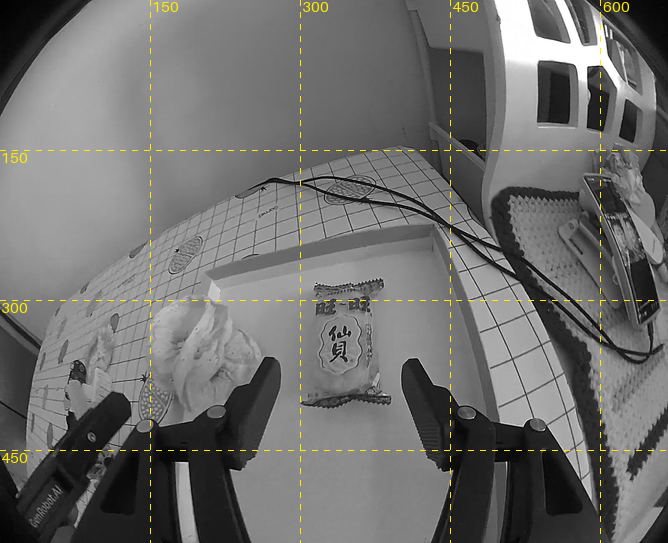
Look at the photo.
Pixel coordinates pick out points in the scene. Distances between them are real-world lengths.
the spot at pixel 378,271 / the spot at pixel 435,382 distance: 10.6 cm
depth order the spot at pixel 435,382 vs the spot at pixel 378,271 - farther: The spot at pixel 378,271
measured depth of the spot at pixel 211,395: 16.0 cm
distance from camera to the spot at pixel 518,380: 14.3 cm
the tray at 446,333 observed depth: 17.6 cm
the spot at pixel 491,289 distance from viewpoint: 18.9 cm
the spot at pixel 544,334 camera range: 15.4 cm
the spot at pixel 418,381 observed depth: 9.1 cm
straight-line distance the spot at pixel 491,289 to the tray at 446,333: 6.2 cm
